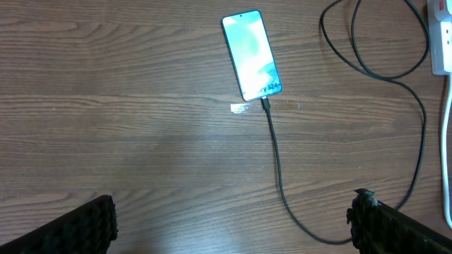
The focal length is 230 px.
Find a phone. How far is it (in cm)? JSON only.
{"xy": [245, 34], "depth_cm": 41.4}
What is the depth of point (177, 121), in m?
0.400
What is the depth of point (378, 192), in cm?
45.2
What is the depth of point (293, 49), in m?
0.434
